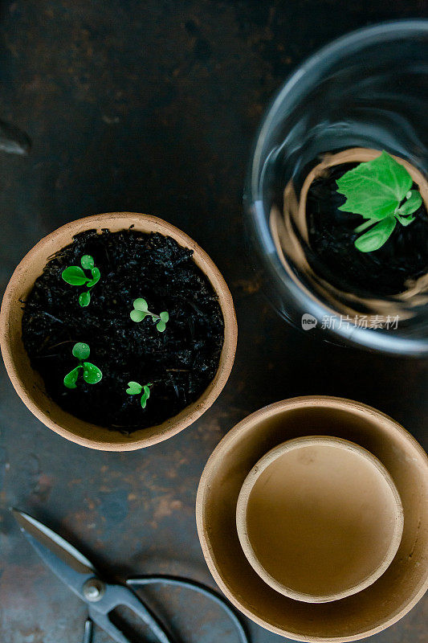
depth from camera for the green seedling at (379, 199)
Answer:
36.0 centimeters.
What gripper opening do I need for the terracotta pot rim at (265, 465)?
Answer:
8.5 centimeters.
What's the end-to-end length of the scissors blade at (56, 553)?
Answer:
6.0 centimeters.
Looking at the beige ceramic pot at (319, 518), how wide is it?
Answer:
9.1 centimeters.
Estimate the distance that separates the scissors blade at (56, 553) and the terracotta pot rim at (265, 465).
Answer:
14.4 centimeters.
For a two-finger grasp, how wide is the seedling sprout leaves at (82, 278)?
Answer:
1.9 centimeters.
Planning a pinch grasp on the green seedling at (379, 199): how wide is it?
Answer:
4.7 centimeters.
